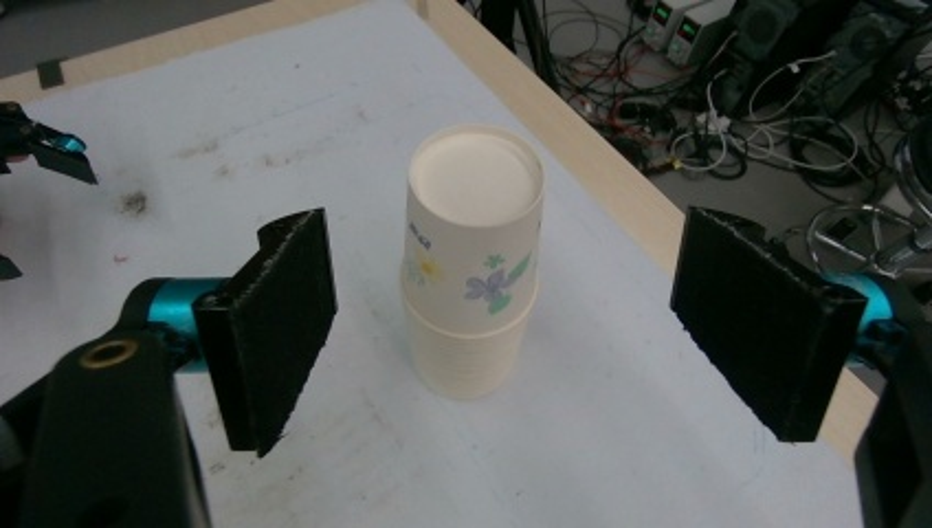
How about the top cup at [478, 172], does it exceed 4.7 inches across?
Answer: no
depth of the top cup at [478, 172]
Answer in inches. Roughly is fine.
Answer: ~8 inches
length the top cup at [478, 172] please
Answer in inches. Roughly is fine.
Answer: ~4 inches
